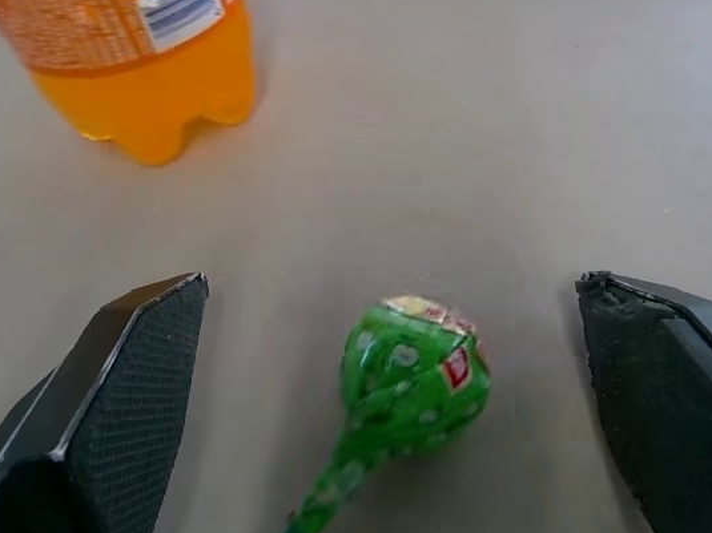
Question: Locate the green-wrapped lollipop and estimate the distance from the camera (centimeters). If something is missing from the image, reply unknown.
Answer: (414, 371), 8.4 centimetres

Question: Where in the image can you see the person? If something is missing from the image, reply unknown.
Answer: unknown

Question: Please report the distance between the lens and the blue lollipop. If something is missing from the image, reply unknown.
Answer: unknown

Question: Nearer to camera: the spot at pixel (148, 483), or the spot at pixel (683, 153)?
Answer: the spot at pixel (148, 483)

